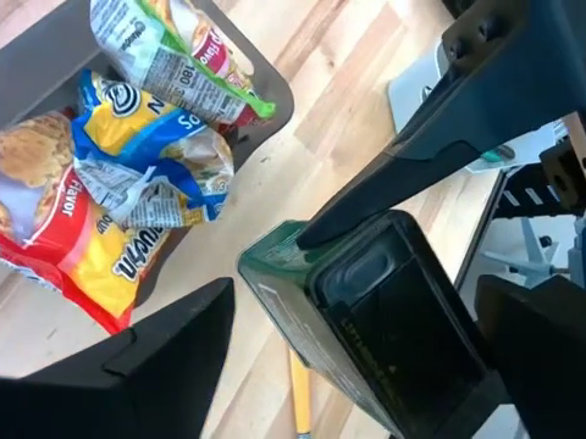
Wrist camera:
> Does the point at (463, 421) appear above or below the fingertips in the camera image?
below
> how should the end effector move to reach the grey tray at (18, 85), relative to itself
left 7.2 inches, then up 2.1 inches, then forward 5.5 inches
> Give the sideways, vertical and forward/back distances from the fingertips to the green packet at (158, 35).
left 3.7 inches, then up 3.0 inches, then forward 5.0 inches
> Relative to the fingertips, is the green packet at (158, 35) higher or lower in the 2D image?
higher
